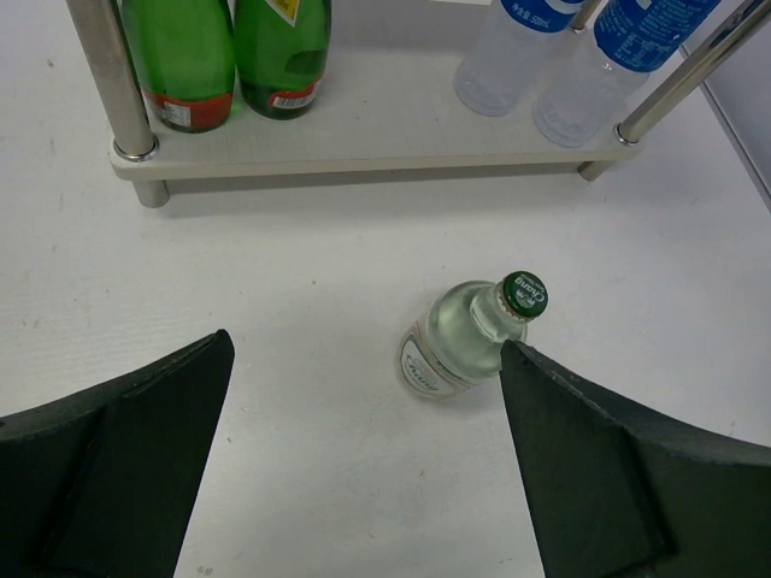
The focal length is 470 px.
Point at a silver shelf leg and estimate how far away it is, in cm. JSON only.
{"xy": [94, 17], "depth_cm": 24.2}
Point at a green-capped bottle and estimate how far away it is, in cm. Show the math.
Location: (282, 35)
Opposite edges: (236, 59), (325, 59)
Apparent size = 325 - 236 = 89 px
Physical size ≈ 6.3 cm
Distance from the camera = focal length × physical size / apparent size = 470 × 6.3 / 89 = 33.3 cm
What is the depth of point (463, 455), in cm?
38.3
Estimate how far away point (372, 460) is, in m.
0.364
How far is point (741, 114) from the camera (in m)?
0.704
